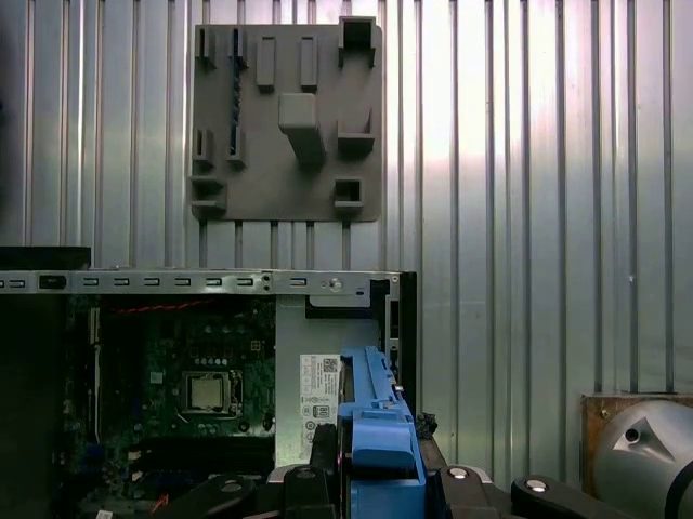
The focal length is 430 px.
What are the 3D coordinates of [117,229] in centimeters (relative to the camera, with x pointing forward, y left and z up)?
(47.3, 25.5, 3.8)

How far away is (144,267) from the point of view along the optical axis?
1.547 ft

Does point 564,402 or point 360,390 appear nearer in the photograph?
point 360,390

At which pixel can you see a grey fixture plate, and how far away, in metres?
(287, 120), 0.329 metres

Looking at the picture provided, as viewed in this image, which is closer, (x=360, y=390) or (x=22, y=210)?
(x=360, y=390)

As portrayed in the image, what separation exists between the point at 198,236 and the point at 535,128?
392mm

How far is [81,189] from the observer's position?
1.555 ft

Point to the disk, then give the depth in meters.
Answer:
(379, 415), 0.143 meters

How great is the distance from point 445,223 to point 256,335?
23.8 cm

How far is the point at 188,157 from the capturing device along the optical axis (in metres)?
0.474

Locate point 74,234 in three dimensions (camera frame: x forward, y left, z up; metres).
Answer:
(0.473, 0.304, 0.034)

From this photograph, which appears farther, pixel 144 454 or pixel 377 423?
pixel 144 454

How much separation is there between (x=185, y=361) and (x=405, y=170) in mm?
314

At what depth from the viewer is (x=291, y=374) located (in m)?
0.313

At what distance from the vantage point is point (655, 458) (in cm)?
39.7

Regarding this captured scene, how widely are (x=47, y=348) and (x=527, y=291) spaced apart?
506 millimetres

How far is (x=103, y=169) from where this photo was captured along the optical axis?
474 mm

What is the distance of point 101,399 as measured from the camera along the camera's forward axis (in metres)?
0.385

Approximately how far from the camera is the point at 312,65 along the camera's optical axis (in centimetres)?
45.9
